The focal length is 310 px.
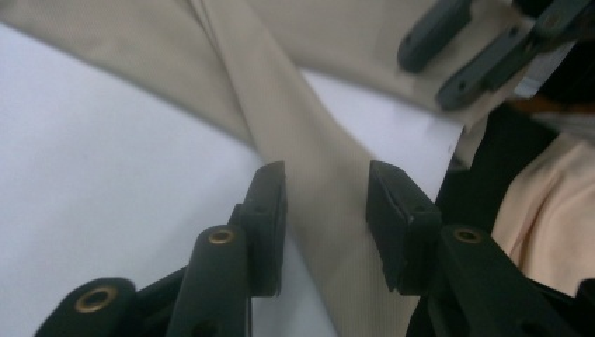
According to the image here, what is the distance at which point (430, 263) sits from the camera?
0.071 m

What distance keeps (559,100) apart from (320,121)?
400 mm

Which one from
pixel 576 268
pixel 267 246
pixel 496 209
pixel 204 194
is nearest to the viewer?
pixel 267 246

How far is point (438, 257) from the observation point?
0.220 feet

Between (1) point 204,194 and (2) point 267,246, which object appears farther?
(1) point 204,194

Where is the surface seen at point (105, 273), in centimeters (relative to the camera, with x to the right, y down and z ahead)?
(-7.1, 3.8, 11.1)

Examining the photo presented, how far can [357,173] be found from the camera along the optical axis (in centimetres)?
11.4

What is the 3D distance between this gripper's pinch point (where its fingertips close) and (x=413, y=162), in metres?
0.043

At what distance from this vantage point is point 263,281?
73 millimetres

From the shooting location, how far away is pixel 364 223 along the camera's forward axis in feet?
0.347

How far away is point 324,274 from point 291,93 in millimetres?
77

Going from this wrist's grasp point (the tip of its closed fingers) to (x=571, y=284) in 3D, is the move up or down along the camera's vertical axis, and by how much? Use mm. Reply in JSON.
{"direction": "down", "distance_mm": 59}

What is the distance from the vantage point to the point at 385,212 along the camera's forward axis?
0.083 meters

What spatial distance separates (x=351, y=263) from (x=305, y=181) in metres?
0.034

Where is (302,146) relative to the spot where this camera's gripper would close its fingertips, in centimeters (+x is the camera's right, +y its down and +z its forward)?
(-0.8, -1.6, 0.9)

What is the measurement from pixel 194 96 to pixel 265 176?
0.229 ft

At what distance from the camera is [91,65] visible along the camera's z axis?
143mm

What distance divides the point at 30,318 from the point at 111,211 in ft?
0.136

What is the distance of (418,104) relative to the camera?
0.144 metres

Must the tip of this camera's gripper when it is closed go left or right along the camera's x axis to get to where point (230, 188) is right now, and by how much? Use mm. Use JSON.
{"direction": "left", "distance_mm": 35}

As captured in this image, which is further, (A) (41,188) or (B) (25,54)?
(B) (25,54)

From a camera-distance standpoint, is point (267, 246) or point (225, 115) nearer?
point (267, 246)

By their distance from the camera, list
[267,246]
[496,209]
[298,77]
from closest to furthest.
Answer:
[267,246] < [298,77] < [496,209]

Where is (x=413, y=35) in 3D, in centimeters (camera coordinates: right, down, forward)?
(5.6, -6.5, 14.8)

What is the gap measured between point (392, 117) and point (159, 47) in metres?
0.114

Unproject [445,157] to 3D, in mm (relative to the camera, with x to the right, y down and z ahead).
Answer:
(64, -5, 131)

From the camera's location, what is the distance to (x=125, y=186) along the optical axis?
124 millimetres
